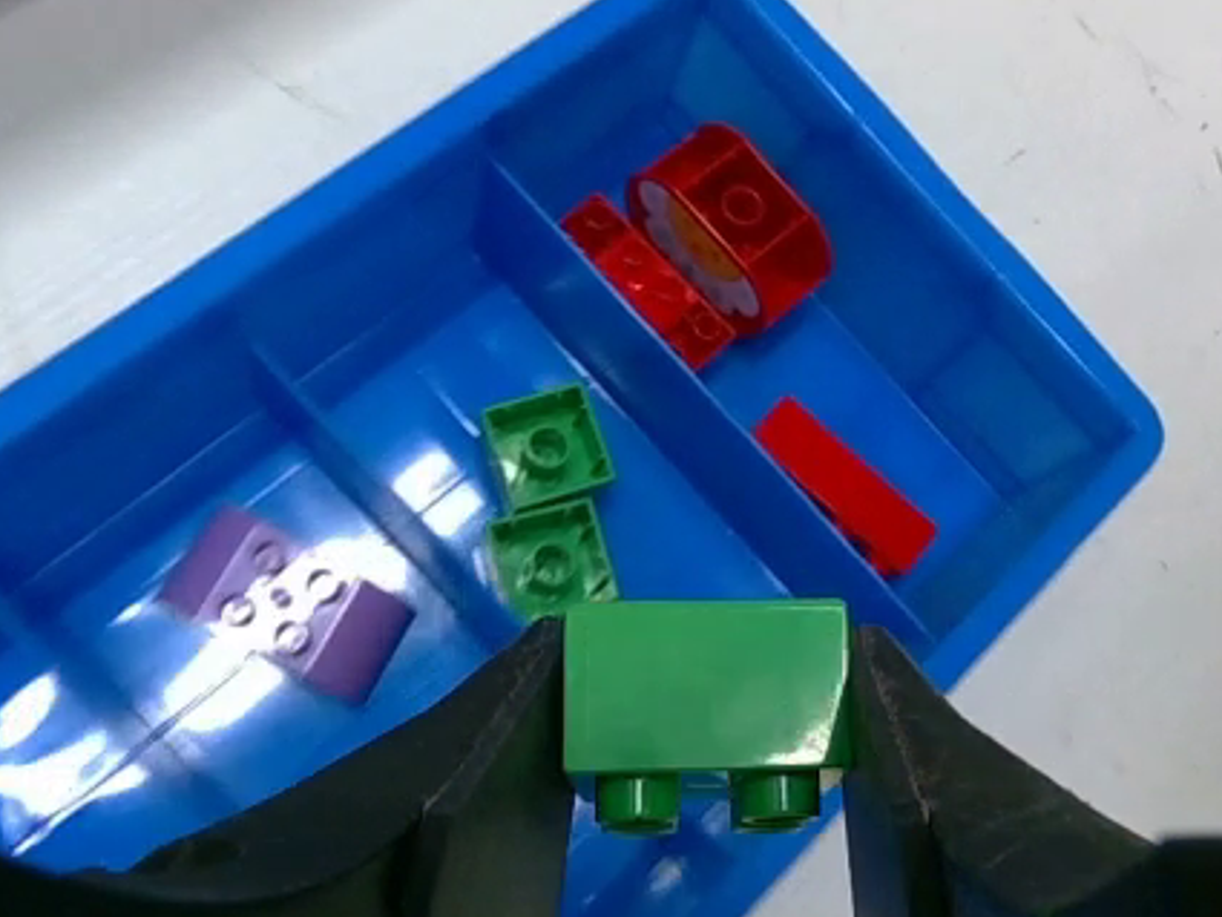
Query: To crop the small green studded plastic brick at column 547, row 438 out of the photo while keeping the purple lego at column 265, row 590, which edge should you trim from: bottom or top?
(A) top
(B) bottom
Result: A
Query: Which half of the frame is the better place to drop a tool that must not touch the part of the blue tray at column 47, row 754, right or left?
(A) left
(B) right
Result: B
Query: Which would be the incorrect pick if the instruction was 'take the one on the left in this view', the small green studded plastic brick at column 547, row 438 or the purple lego at column 265, row 590?
(A) the small green studded plastic brick
(B) the purple lego
Result: A
Query: If the robot exchanged the positions of the small green studded plastic brick at column 547, row 438 and the purple lego at column 265, row 590, would the small green studded plastic brick at column 547, row 438 appear on the right or left of the purple lego at column 265, row 590?
(A) right
(B) left
Result: B
